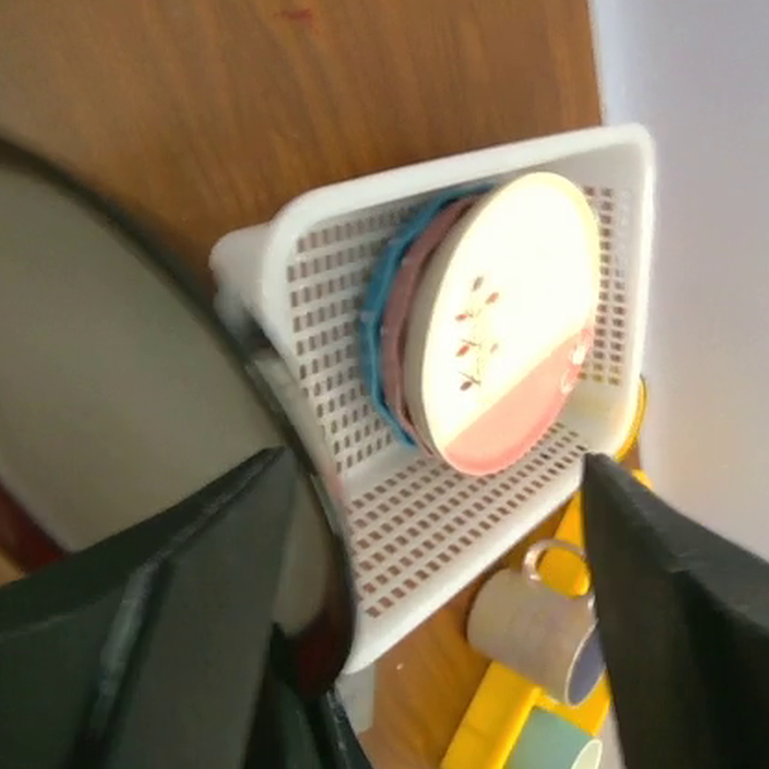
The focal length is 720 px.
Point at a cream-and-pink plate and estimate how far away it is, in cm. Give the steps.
Location: (501, 317)
Edges: (450, 463), (556, 175)
Apparent size = √((556 − 450)² + (463 − 175)²) = 307 px
Physical size ≈ 20.0 cm
Depth = focal length × physical size / apparent size = 720 × 20.0 / 307 = 46.9 cm
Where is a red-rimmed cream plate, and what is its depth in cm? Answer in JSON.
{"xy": [69, 381], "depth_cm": 22.1}
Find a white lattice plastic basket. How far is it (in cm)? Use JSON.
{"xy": [431, 527], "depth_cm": 48.1}
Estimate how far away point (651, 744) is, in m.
0.092
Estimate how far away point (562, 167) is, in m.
0.542
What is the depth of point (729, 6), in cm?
57.4
